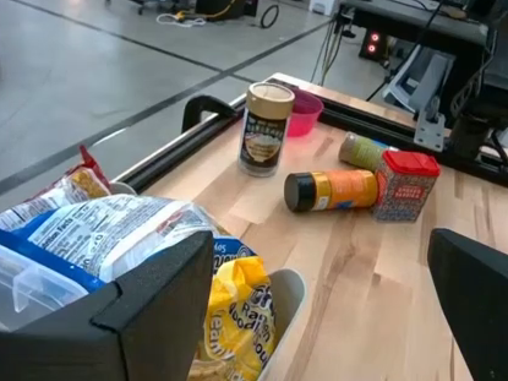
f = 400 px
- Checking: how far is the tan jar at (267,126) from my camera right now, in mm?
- 489 millimeters
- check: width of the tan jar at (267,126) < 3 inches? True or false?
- true
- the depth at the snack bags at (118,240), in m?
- 0.24 meters
